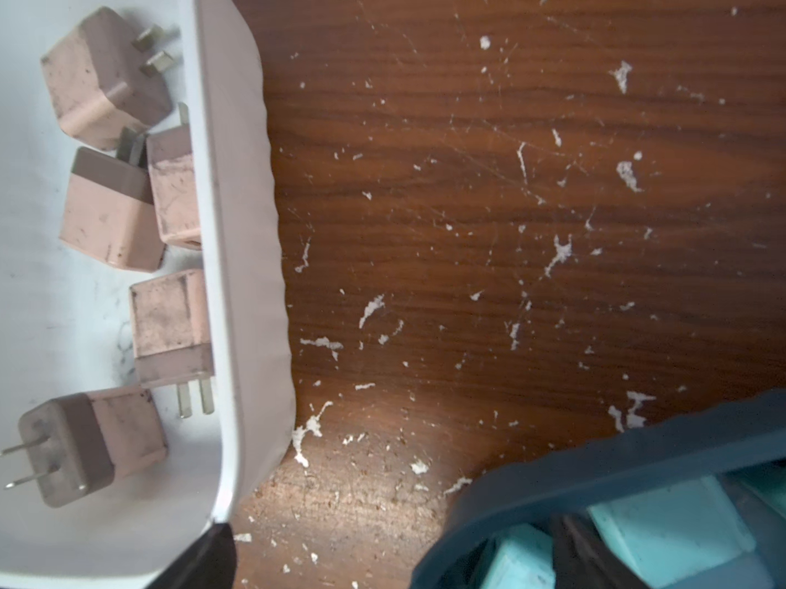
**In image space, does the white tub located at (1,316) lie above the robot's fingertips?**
yes

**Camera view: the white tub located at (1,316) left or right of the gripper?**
left

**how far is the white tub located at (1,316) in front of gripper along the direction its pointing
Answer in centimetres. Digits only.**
10.7

